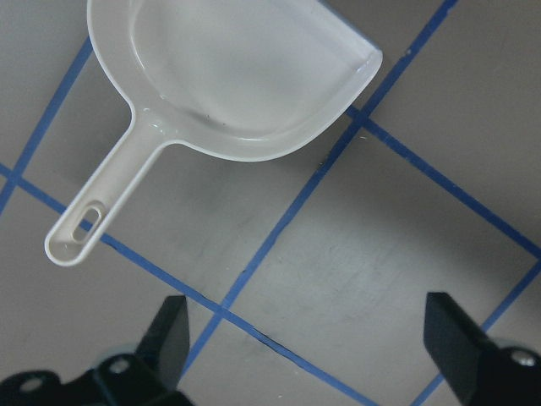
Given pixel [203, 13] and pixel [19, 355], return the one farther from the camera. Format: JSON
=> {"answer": "pixel [19, 355]"}
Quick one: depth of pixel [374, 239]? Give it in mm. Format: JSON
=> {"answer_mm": 397}
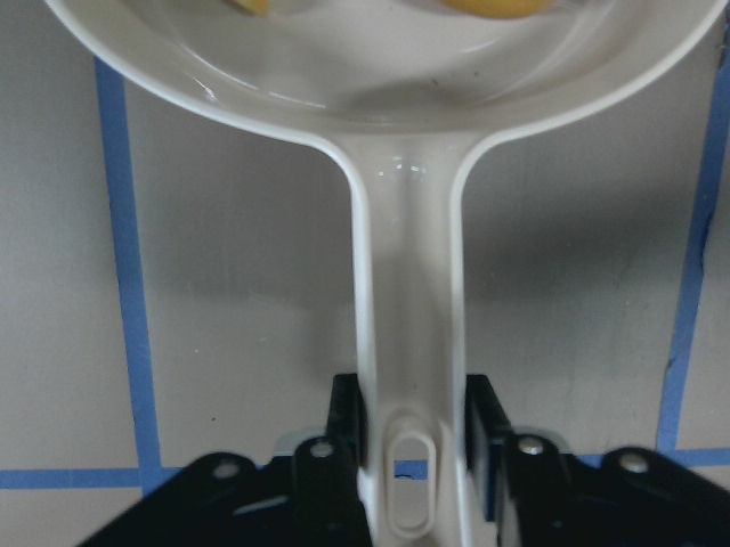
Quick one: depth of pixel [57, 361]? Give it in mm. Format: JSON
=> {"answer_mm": 225}
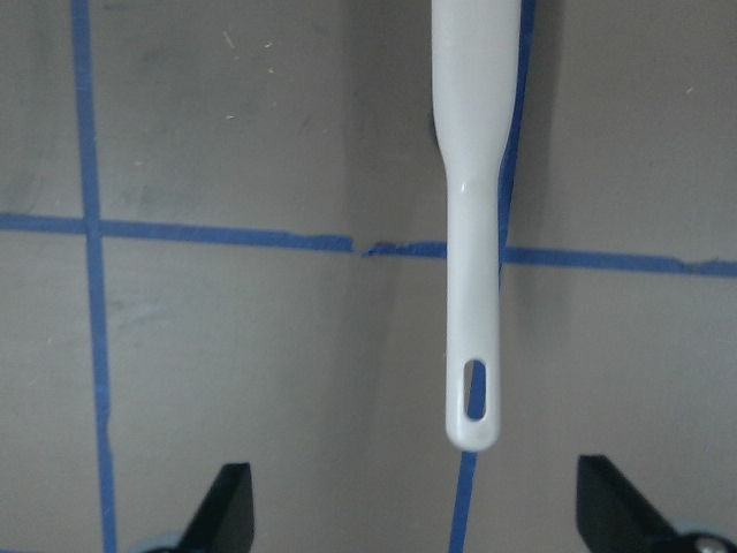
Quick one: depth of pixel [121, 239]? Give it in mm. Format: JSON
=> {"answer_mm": 315}
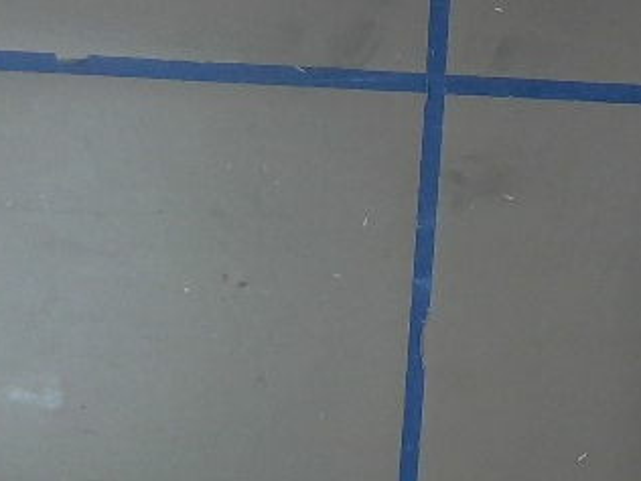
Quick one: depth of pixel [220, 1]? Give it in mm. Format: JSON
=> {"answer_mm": 462}
